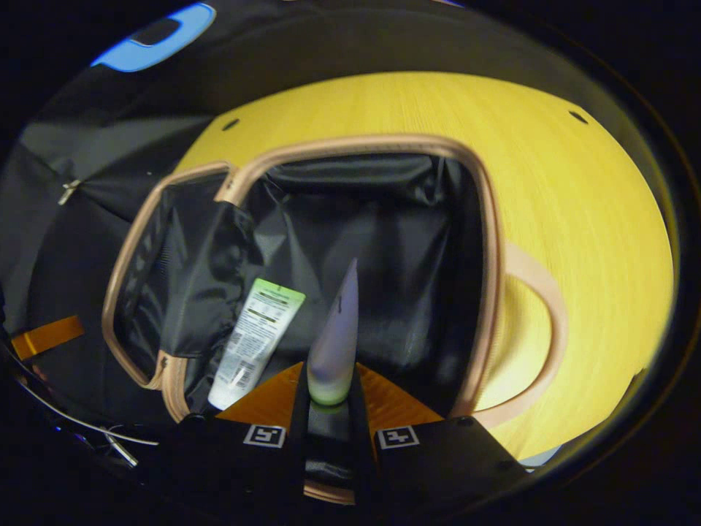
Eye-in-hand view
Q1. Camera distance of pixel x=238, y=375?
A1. about 17.8 cm

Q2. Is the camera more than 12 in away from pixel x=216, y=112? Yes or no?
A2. yes

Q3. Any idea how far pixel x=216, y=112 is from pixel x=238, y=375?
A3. about 67.3 cm

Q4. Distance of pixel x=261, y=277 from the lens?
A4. about 23.0 cm

